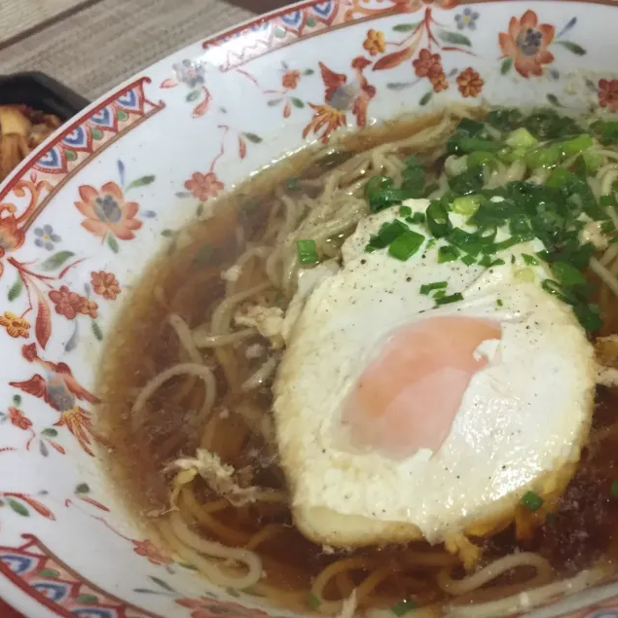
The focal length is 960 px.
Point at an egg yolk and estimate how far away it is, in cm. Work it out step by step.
Pixel: (416, 384)
Opposite edges: (359, 447), (478, 318)
Size in pixels = √((478 - 359)² + (447 - 318)²) = 176 px
Actual size ≈ 4.2 cm
Depth = focal length · actual size / size in pixels = 960 · 4.2 / 176 = 22.9 cm
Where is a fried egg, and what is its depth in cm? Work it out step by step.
Pixel: (428, 389)
Opposite edges: (294, 506), (548, 275)
Size in pixels = √((548 - 294)² + (506 - 275)²) = 343 px
Actual size ≈ 8.3 cm
Depth = focal length · actual size / size in pixels = 960 · 8.3 / 343 = 23.2 cm
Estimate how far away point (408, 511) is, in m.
0.221
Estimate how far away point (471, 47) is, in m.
0.303
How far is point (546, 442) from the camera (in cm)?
22.8
